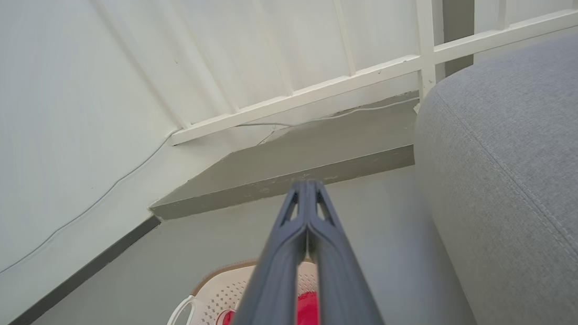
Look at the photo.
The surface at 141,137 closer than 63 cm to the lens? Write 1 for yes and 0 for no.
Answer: 0
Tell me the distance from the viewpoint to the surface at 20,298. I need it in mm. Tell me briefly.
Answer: From where the picture was taken, the surface at 20,298 is about 773 mm away.
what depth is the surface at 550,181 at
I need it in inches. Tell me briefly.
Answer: Along the camera's viewing axis, the surface at 550,181 is 7.9 in out.
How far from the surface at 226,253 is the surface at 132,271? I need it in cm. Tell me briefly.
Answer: The real-world distance between the surface at 132,271 and the surface at 226,253 is approximately 34.5 cm.
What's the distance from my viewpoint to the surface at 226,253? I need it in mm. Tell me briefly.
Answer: The range from the camera to the surface at 226,253 is 725 mm.
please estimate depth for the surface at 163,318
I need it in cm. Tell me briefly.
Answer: The z-distance from the camera to the surface at 163,318 is 62.9 cm.
